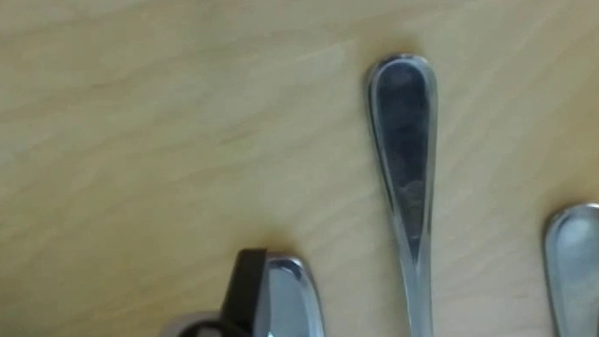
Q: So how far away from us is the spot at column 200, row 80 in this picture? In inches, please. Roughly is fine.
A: Approximately 8 in
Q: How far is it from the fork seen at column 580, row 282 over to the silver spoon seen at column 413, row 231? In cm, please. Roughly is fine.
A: Approximately 6 cm
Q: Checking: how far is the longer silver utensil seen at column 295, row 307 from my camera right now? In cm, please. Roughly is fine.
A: Approximately 22 cm
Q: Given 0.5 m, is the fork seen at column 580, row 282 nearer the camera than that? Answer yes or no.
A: Yes
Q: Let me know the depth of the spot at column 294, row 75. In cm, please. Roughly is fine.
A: Approximately 21 cm
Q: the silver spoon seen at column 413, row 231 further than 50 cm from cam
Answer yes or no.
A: No
